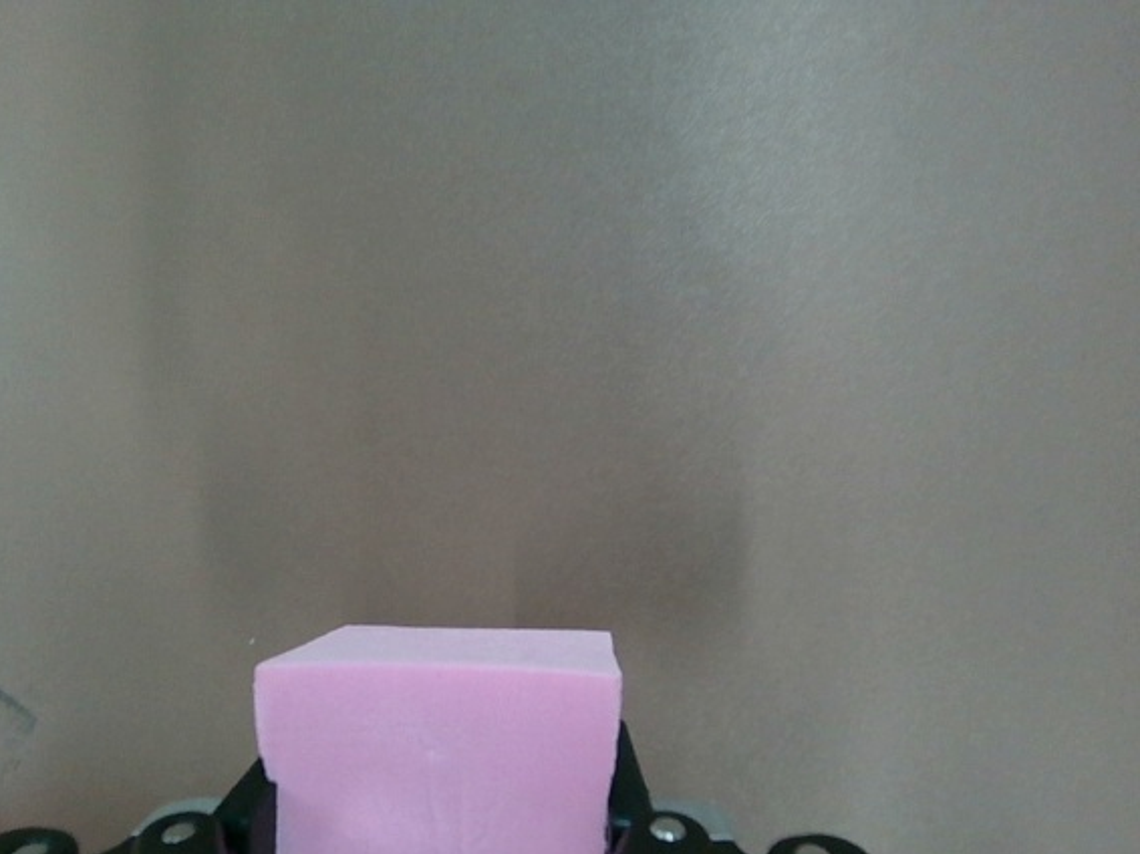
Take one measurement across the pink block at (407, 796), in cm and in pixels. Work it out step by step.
Actual size ≈ 5.5 cm
Edges: (278, 796), (604, 798)
Size in pixels = √((604 − 278)² + (798 − 796)²) = 326 px
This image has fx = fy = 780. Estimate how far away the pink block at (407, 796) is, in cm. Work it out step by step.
Distance from the camera = focal length × actual size ÷ size in pixels = 780 × 5.5 ÷ 326 = 13.2 cm
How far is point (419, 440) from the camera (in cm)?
21.6
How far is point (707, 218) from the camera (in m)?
0.207
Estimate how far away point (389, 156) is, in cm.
22.3
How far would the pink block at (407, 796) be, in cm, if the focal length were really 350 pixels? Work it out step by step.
Distance from the camera = focal length × actual size ÷ size in pixels = 350 × 5.5 ÷ 326 = 5.9 cm
